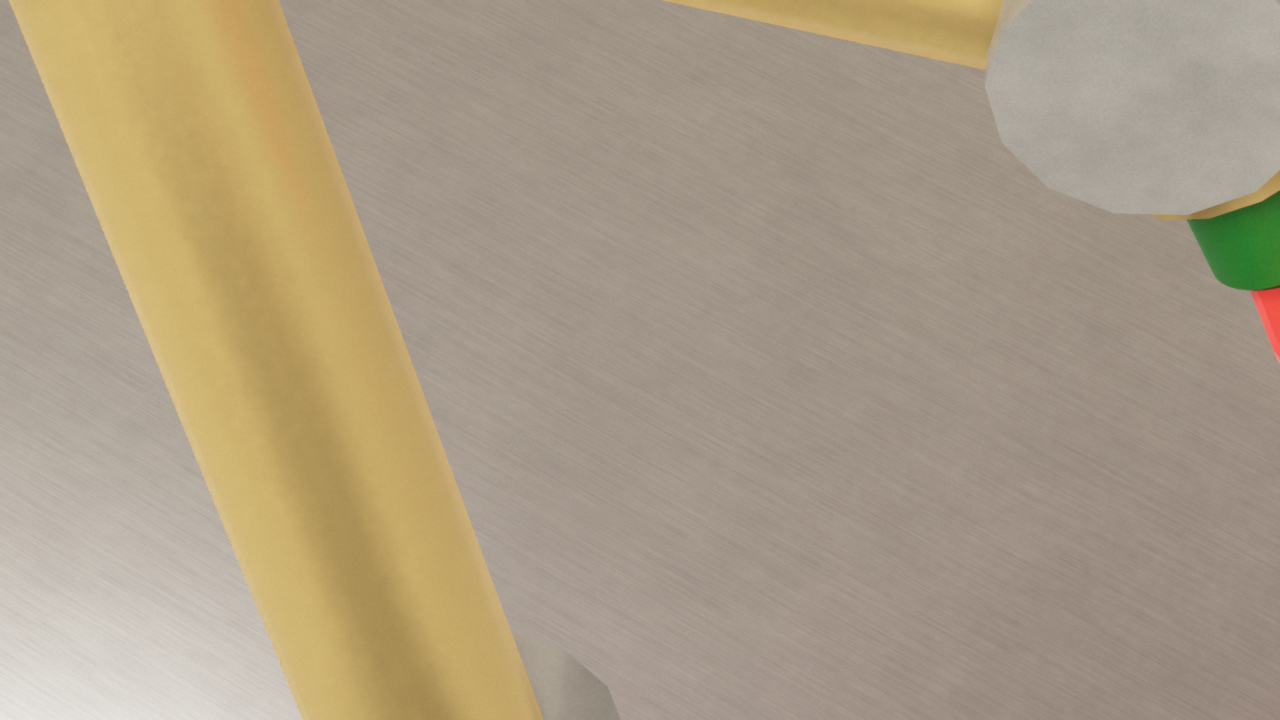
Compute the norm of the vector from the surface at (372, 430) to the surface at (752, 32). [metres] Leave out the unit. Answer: 0.72
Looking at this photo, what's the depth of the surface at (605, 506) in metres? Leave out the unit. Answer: 2.37
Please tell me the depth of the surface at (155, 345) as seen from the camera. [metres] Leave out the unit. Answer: 1.92
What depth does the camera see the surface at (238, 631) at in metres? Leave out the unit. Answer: 2.33
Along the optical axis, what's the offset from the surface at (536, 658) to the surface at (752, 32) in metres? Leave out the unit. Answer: 0.50
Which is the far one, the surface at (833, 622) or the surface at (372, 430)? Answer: surface at (833, 622)
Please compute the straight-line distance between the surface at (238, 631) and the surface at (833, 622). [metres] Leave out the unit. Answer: 0.25
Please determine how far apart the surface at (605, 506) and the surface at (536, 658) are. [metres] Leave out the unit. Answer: 0.27
